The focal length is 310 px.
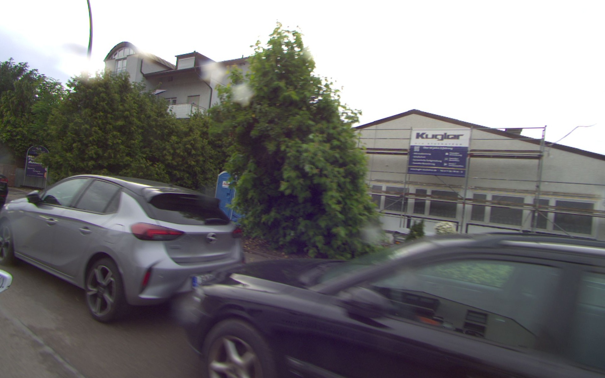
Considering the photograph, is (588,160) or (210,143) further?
(210,143)

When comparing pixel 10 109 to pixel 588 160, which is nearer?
pixel 588 160

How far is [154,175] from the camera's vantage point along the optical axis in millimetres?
11963

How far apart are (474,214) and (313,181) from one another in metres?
10.7

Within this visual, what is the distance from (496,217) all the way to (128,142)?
15447mm

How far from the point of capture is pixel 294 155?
585cm

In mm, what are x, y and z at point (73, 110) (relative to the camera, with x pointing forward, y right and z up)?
(11318, -8388, 3053)

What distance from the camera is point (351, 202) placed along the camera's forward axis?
657cm

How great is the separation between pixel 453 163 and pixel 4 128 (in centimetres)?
2289

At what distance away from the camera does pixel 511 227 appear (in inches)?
518

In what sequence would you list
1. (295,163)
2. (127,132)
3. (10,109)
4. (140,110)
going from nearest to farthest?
1. (295,163)
2. (127,132)
3. (140,110)
4. (10,109)

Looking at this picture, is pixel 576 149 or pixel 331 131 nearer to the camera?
pixel 331 131

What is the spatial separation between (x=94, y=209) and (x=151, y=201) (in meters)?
0.69

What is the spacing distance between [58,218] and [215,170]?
11990 millimetres

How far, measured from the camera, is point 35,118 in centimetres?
1784

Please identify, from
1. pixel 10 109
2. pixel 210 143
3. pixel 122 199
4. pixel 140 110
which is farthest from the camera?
pixel 10 109

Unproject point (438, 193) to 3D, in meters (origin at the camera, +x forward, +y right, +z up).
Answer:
(14.74, 6.37, 0.18)

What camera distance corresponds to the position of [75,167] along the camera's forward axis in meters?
10.9

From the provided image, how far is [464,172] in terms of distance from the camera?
13.2 meters

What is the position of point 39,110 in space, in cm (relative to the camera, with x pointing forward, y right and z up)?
(1582, -1347, 425)

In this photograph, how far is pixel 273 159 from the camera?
699cm

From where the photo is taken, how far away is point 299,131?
618cm

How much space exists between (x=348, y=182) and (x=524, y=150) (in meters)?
10.7
